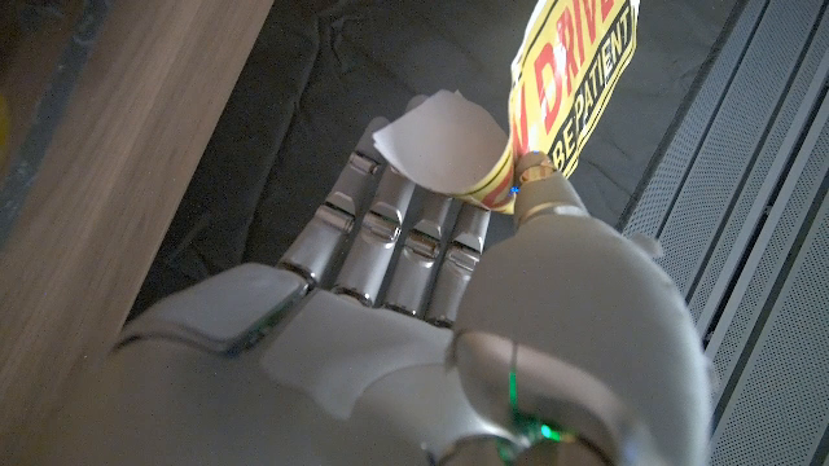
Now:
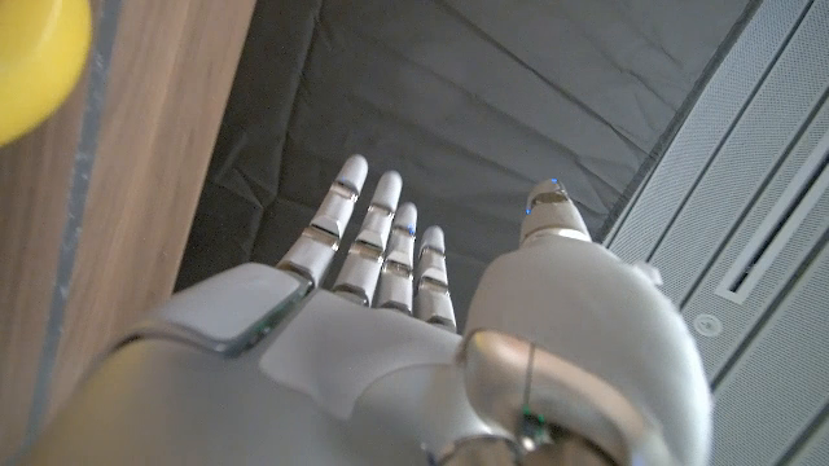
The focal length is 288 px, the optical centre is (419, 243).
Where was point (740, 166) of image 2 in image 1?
[683, 238]
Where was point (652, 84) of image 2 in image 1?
[607, 172]
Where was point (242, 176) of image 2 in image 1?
[199, 257]
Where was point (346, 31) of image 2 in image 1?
[325, 118]
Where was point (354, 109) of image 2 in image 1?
[329, 189]
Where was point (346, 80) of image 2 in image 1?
[323, 162]
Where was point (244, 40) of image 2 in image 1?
[216, 122]
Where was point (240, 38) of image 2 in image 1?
[211, 120]
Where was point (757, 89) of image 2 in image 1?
[686, 173]
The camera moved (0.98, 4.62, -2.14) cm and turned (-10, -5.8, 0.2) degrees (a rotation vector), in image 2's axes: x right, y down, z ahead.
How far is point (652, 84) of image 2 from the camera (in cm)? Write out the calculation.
Same point in image 1: (607, 172)
Lens distortion: small, but non-square pixels can throw off triangulation
Estimated depth ~ 61.1 cm
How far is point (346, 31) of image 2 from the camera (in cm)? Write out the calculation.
Same point in image 1: (325, 118)
Lens distortion: small, but non-square pixels can throw off triangulation
Estimated depth ~ 45.2 cm
